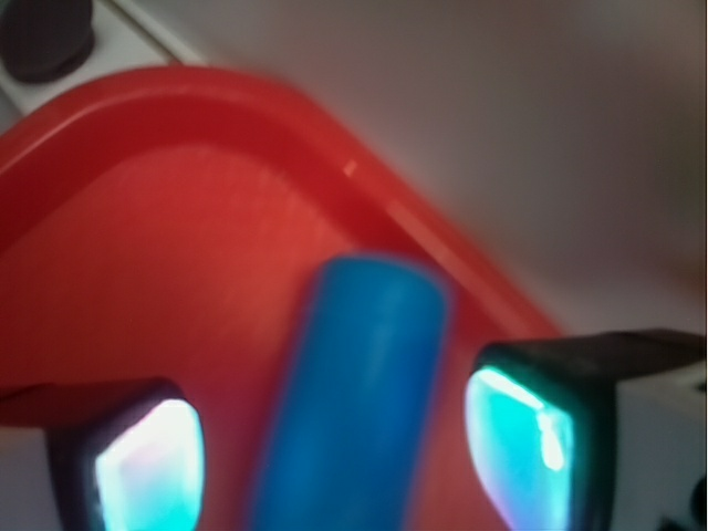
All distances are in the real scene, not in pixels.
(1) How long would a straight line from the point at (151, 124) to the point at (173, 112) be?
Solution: Straight line: 0.8cm.
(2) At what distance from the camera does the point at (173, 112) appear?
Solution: Maybe 10.7cm.
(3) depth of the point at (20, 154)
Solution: It's 8.9cm away.
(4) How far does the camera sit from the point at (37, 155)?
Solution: I'd estimate 9.2cm.
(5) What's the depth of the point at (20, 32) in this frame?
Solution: It's about 9.8cm away.
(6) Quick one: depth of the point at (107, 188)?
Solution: It's about 11.0cm away.
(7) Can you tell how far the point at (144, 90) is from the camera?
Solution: Roughly 10.1cm from the viewpoint.
